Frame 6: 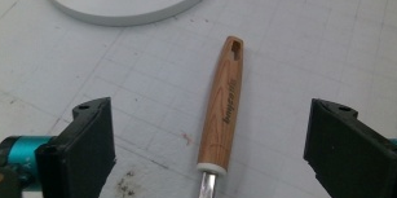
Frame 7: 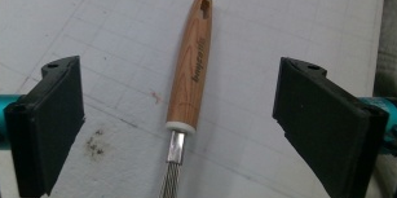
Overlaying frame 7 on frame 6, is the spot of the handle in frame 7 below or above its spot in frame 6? above
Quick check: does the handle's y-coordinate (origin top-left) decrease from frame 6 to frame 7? yes
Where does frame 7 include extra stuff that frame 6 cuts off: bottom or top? bottom
